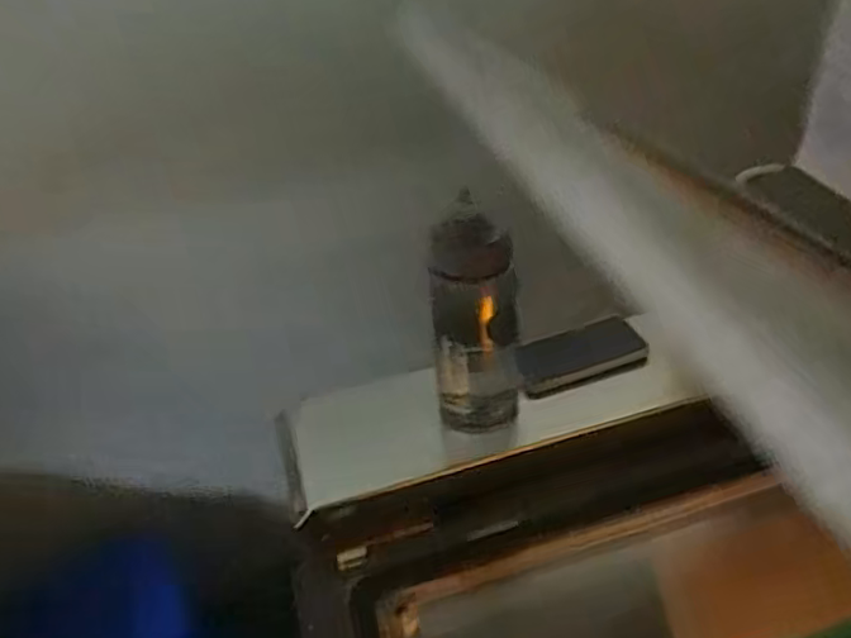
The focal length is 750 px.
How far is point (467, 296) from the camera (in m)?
0.734
